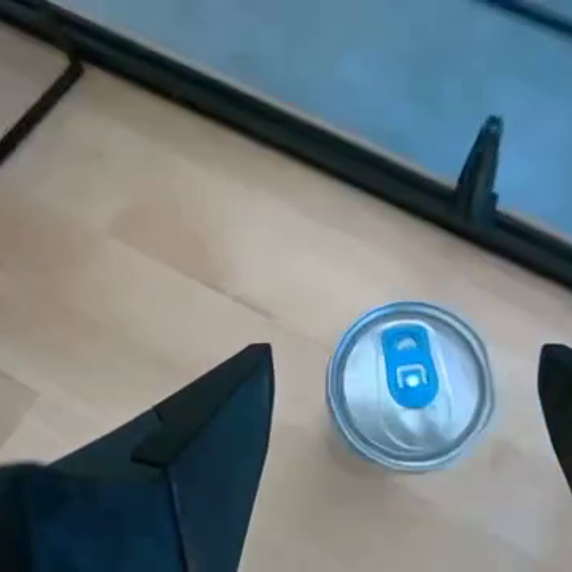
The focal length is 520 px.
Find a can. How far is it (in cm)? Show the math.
Location: (410, 378)
Opposite edges: (409, 302), (409, 471)
Span in the image = 471 − 302 = 169 px
Physical span ≈ 5.3 cm
Distance from the camera = focal length × physical span / span in the image = 520 × 5.3 / 169 = 16.3 cm
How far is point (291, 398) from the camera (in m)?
0.283
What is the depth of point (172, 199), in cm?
32.2
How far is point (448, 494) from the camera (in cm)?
27.0
